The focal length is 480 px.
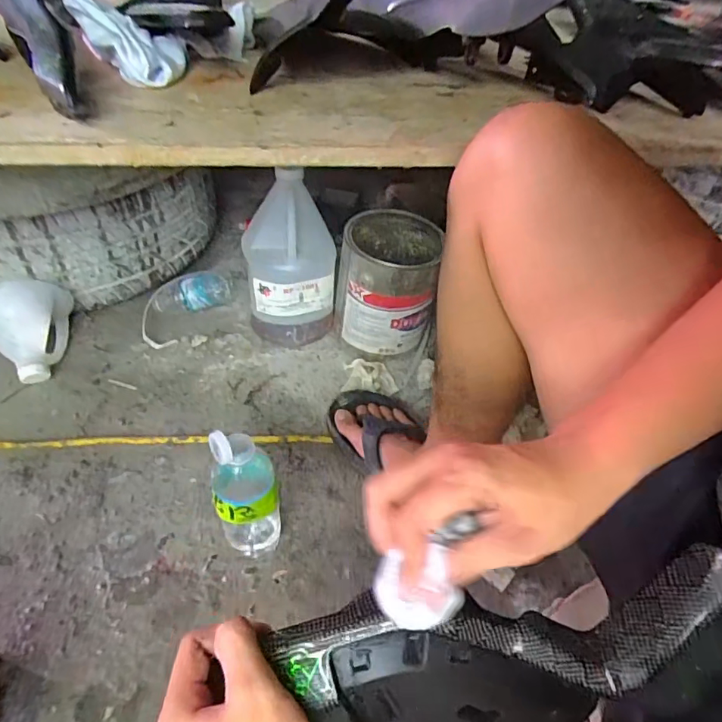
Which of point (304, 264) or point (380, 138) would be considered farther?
point (304, 264)

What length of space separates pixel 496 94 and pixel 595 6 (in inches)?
16.12

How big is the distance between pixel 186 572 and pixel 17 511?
238 mm

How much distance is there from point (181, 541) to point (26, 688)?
191mm

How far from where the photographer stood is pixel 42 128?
0.397 metres

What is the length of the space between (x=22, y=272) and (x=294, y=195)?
447mm

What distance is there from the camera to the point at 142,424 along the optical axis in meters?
0.708

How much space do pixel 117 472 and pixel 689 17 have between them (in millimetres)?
1259

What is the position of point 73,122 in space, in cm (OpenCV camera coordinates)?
(-24.3, -20.1, 40.5)

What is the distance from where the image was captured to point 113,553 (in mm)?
576

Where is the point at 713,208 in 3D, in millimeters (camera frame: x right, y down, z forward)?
(561, -243, 763)

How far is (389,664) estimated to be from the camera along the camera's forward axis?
254 millimetres

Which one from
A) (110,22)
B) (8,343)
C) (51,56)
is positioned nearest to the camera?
(51,56)

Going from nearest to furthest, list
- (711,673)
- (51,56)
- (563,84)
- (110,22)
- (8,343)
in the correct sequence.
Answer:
(711,673) < (51,56) < (110,22) < (563,84) < (8,343)

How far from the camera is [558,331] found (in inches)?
14.08

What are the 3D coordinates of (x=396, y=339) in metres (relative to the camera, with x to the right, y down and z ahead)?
(0.060, -0.036, 0.795)

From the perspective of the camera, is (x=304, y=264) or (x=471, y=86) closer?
(x=471, y=86)

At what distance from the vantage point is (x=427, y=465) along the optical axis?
258 mm

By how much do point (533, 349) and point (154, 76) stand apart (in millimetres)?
447

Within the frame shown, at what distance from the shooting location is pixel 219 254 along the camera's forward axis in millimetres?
1039

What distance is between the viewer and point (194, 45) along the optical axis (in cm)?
52.5

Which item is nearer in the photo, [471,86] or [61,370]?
[471,86]

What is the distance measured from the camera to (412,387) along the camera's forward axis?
2.594ft
